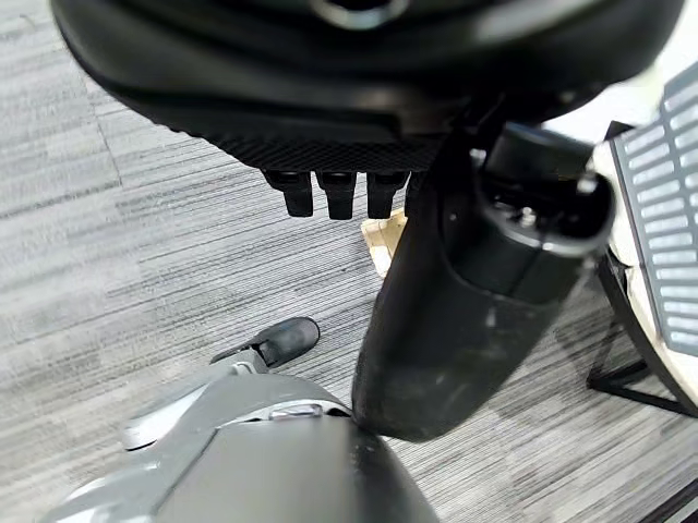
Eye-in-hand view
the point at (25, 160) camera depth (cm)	51.0
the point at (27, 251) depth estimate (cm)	50.7
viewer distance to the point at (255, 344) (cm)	53.9
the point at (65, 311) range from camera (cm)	51.6
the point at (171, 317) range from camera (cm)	54.8
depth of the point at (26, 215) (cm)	50.9
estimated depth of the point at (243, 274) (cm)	57.3
